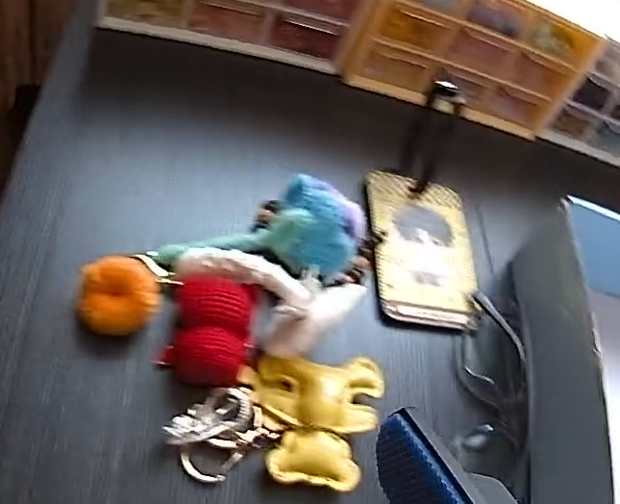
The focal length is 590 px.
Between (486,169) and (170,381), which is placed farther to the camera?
(486,169)

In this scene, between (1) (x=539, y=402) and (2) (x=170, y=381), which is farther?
(1) (x=539, y=402)

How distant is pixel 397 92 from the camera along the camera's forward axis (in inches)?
17.25

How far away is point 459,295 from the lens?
1.145 feet

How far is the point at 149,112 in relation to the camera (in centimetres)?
34.5

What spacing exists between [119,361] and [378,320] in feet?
0.461

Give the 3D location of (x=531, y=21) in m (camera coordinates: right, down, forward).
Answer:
(0.172, -0.162, 0.391)

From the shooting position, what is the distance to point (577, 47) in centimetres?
40.8

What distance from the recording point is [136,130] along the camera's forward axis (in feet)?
1.092

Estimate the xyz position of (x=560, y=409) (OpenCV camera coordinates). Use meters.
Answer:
(0.142, 0.082, 0.296)

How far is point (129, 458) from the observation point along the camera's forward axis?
0.766ft

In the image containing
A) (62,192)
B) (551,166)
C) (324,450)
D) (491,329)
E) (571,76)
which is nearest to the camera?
(324,450)

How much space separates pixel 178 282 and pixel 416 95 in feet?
0.855

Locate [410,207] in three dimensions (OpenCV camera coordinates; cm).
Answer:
(6.5, -2.7, 37.0)

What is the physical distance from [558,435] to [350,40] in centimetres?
29.0

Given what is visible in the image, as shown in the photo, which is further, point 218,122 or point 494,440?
point 218,122

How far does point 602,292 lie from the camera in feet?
1.335

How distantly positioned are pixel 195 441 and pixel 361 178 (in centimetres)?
20.3

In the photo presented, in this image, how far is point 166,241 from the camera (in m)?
0.299

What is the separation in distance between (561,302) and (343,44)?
23.0cm

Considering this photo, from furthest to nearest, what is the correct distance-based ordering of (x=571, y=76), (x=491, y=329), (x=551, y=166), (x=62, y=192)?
(x=551, y=166), (x=571, y=76), (x=491, y=329), (x=62, y=192)

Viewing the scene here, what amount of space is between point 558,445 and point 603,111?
0.318m

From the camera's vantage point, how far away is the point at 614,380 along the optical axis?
0.369m
